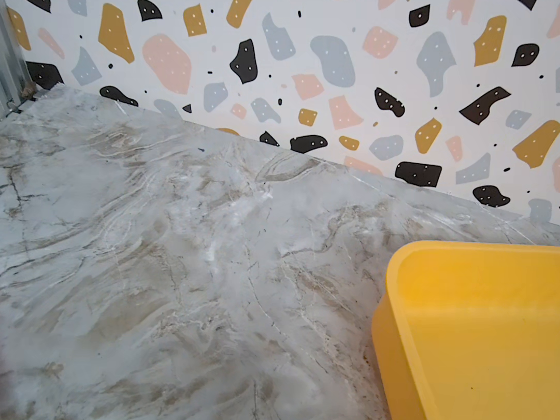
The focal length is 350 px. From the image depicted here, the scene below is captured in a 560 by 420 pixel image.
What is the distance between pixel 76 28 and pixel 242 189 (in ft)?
0.83

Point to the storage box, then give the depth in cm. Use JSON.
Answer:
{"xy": [529, 366], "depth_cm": 28.1}

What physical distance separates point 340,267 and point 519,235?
23.4 cm

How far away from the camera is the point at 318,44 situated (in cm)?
38.5

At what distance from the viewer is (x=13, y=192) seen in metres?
0.31

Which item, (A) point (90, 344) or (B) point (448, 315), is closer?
(A) point (90, 344)

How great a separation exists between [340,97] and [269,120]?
0.09 metres

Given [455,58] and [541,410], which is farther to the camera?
[455,58]

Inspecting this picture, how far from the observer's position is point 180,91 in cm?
43.5

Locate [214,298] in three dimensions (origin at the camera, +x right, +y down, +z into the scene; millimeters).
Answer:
(-54, 69, 278)

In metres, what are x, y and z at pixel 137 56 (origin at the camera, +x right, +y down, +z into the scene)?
(-0.164, -0.160, 0.418)

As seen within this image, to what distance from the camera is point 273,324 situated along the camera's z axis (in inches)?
10.69

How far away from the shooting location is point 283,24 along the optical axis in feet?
1.24

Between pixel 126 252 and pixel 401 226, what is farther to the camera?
pixel 401 226

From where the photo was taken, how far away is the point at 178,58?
0.41 metres

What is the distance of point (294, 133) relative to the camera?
44.7 centimetres

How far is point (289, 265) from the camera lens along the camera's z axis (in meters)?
0.32

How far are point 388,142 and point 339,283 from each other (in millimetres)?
197
